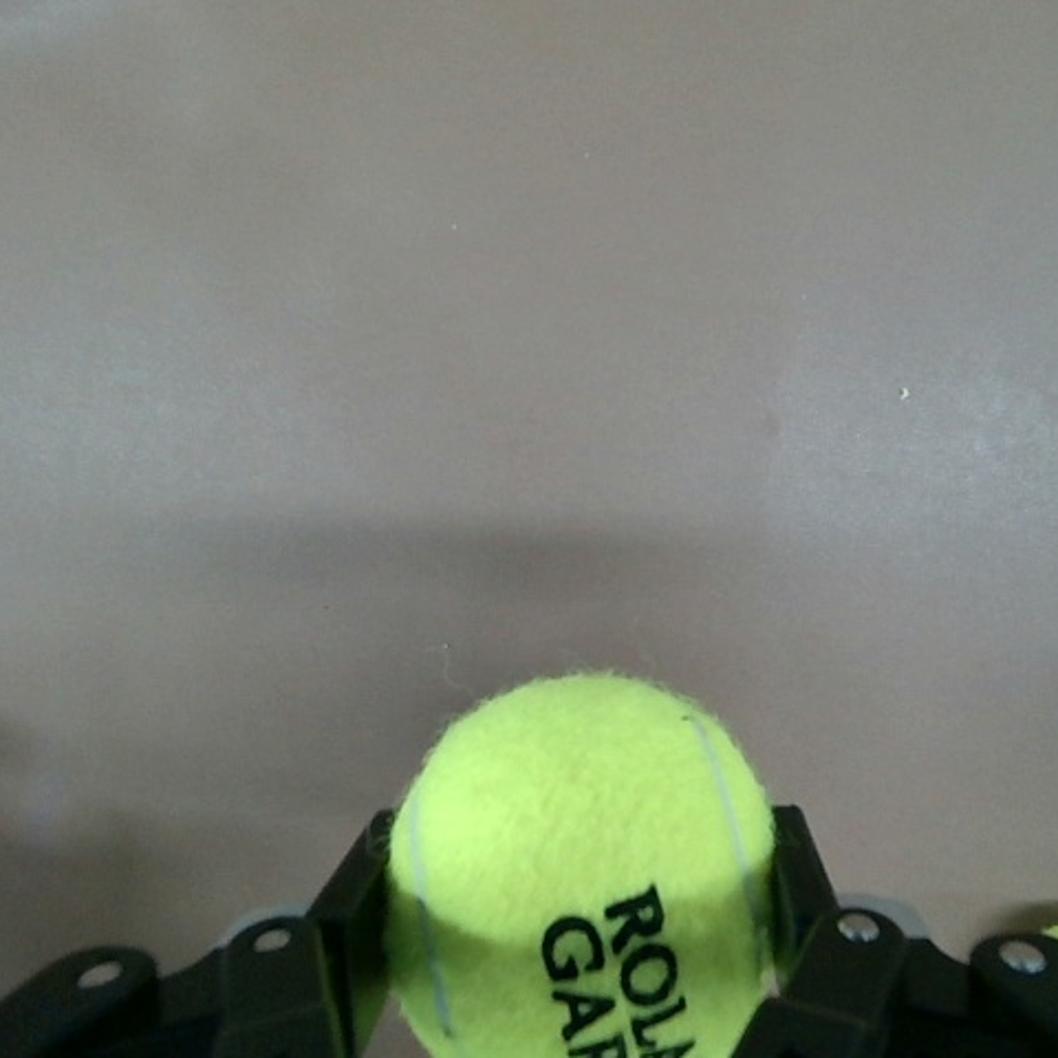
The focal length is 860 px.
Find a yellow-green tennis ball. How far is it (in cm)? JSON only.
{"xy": [583, 836], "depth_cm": 11.7}
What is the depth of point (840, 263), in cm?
34.9
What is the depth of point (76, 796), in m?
0.399
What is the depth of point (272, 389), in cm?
38.1
